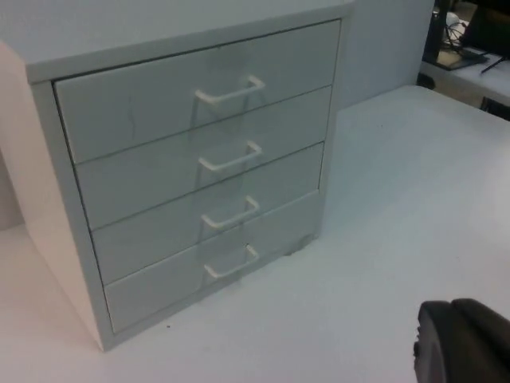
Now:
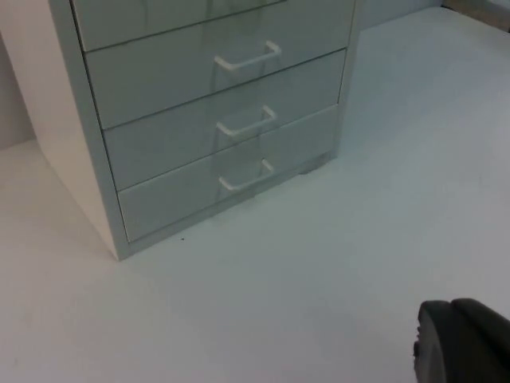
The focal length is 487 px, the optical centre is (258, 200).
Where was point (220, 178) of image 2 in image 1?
[205, 265]
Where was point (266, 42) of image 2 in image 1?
[248, 142]
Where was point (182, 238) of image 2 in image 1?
[168, 326]
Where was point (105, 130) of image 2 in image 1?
[93, 230]
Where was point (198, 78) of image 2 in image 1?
[184, 178]
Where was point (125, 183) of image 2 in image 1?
[112, 277]
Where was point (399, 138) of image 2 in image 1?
[379, 217]
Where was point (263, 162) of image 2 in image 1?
[247, 248]
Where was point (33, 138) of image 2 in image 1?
[22, 223]
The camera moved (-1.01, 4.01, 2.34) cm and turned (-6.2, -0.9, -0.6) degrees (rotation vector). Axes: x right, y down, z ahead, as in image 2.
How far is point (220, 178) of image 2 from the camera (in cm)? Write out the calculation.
In image 1: (205, 265)
Lens distortion: small
With the camera's turn undone = (205, 265) rotated by (6.2, 0.9, 0.6) degrees = (213, 211)
Disparity in y = 211 - 178 = 33 px
Pixels from centre = 211 - 200 = 11 px
Depth = (focal length · move down - pixels from centre · move ahead) / disparity = (487 · 4.01 - 11 · 2.34) / 33 = (1952.87 - 25.74) / 33 = 1927.13 / 33 = 58.4 cm
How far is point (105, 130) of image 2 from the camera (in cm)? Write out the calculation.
In image 1: (93, 230)
Lens distortion: small
With the camera's turn undone = (93, 230) rotated by (6.2, 0.9, 0.6) degrees = (102, 176)
Disparity in y = 176 - 130 = 46 px
Pixels from centre = 176 - 200 = -24 px
Depth = (focal length · move down - pixels from centre · move ahead) / disparity = (487 · 4.01 - (-24) · 2.34) / 46 = (1952.87 - (-56.16)) / 46 = 2009.03 / 46 = 43.7 cm
